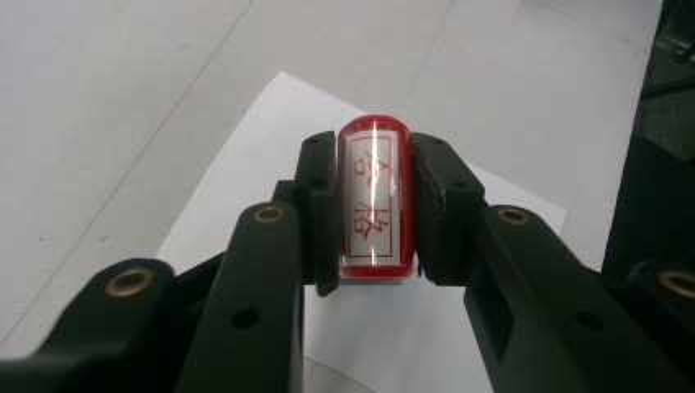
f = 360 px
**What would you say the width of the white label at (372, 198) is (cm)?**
1.5 centimetres.

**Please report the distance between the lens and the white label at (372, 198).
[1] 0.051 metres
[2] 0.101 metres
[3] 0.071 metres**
2

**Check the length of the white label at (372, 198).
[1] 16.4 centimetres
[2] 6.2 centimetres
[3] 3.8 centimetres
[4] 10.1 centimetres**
3

